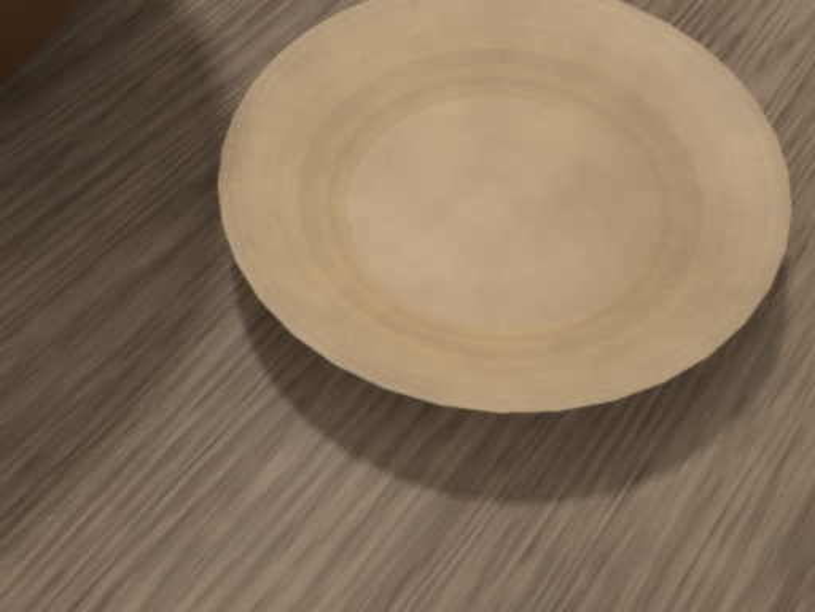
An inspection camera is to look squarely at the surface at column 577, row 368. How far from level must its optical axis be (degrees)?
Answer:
58
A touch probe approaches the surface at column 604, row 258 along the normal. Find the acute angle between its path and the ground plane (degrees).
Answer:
90
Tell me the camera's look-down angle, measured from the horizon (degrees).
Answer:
56
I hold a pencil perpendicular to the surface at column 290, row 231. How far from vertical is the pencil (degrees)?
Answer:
32
